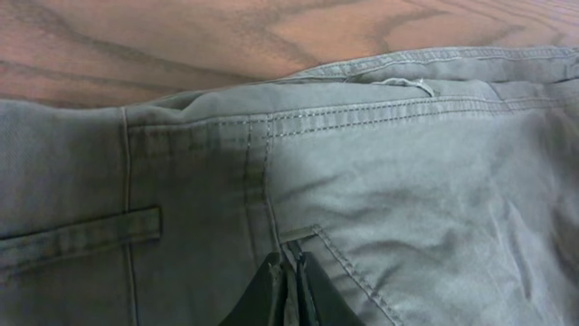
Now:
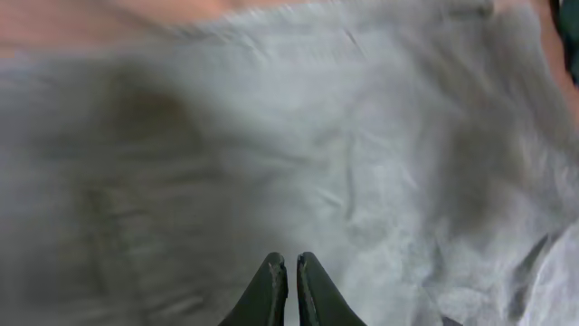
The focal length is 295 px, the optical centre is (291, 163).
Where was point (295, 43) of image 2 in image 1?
[430, 87]
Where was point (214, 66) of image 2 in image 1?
[361, 104]
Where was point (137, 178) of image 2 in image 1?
[294, 222]
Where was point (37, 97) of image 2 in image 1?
[202, 121]
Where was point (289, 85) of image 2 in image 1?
[427, 131]
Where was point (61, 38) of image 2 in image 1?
[224, 61]
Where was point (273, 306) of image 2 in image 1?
on the gripper
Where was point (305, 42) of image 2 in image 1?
[439, 86]
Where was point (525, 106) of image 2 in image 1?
out of view
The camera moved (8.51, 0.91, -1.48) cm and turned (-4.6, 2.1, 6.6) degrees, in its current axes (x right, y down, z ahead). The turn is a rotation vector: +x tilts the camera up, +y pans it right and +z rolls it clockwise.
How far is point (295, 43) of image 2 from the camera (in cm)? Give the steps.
In image 1: (430, 87)
Lens distortion: small
With the camera's turn undone = (430, 87) rotated by (4.6, -2.1, -6.6) degrees = (409, 47)
Shift in x = 409 - 295 = 114 px
Pixels from centre = 409 - 291 = 118 px
Depth = (focal length * move right - pixels from centre * move ahead) / shift = (295 * 8.51 - 118 * (-1.48)) / 114 = (2510.45 - (-174.64)) / 114 = 2685.09 / 114 = 23.6 cm
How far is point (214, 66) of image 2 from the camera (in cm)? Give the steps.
In image 1: (361, 104)
Lens distortion: small
With the camera's turn undone = (361, 104) rotated by (4.6, -2.1, -6.6) degrees = (342, 72)
Shift in x = 342 - 214 = 128 px
Pixels from centre = 342 - 291 = 51 px
Depth = (focal length * move right - pixels from centre * move ahead) / shift = (295 * 8.51 - 51 * (-1.48)) / 128 = (2510.45 - (-75.48)) / 128 = 2585.93 / 128 = 20.2 cm
